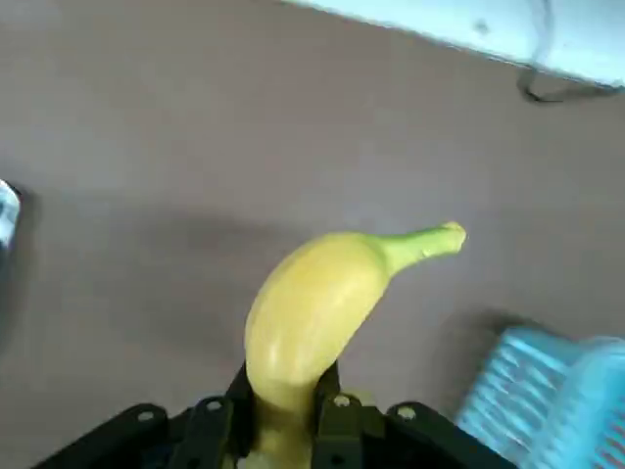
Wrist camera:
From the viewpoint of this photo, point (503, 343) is 43 cm away.
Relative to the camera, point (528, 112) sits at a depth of 45 cm.
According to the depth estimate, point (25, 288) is 44 cm from the camera.
